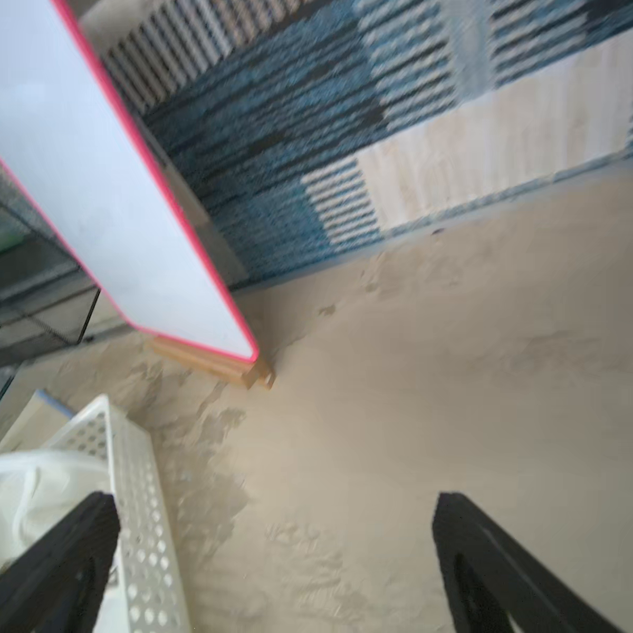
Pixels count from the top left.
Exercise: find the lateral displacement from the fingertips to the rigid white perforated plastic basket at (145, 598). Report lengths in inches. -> Should be 4 in left.
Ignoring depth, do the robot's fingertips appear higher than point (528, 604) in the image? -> Yes.
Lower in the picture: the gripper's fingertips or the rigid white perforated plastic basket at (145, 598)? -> The rigid white perforated plastic basket at (145, 598) is lower in the picture.
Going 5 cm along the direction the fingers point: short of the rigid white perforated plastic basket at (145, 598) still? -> yes
